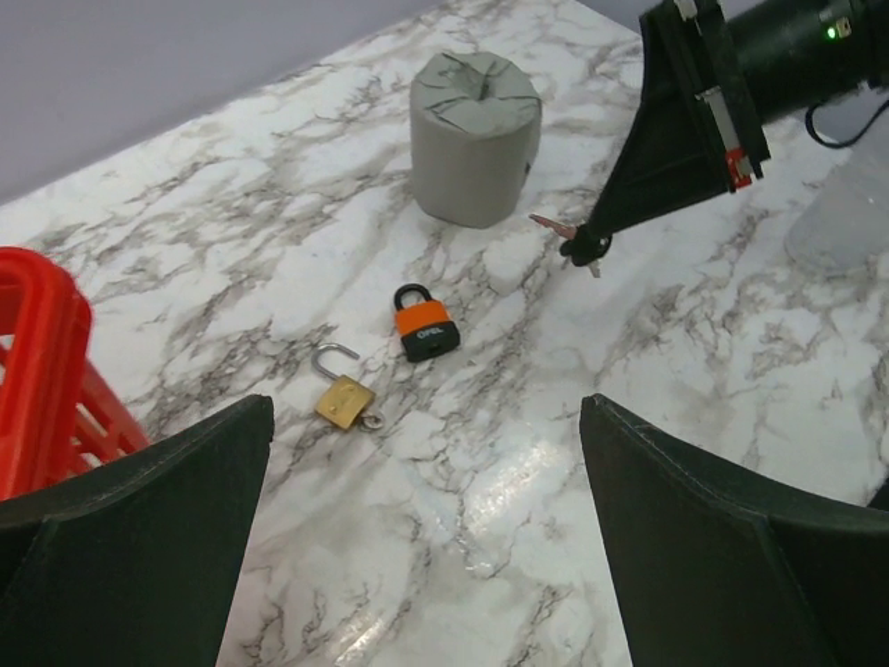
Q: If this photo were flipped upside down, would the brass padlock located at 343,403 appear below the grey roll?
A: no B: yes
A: A: no
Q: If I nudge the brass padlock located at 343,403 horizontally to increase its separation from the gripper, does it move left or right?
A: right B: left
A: B: left
